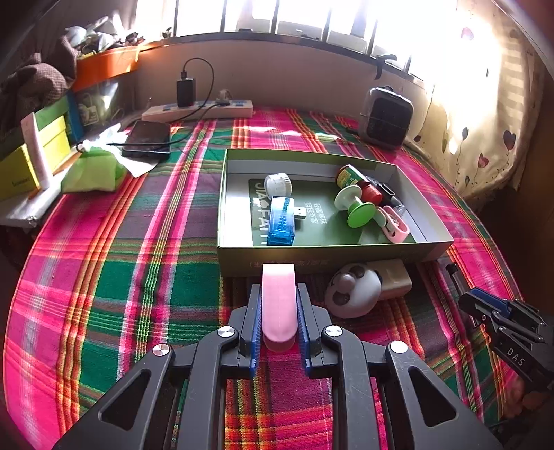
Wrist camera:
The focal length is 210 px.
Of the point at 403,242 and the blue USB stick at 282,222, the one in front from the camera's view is the blue USB stick at 282,222.
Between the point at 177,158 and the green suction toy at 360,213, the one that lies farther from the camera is the point at 177,158.
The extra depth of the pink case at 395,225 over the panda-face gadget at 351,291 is 0.057 metres.
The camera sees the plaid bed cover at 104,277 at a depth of 0.136 metres.
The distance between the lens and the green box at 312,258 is 0.148 metres.
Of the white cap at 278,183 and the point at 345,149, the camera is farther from the point at 345,149.
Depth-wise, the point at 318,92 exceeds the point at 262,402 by 0.390 metres.
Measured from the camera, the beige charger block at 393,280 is 0.150 metres away.
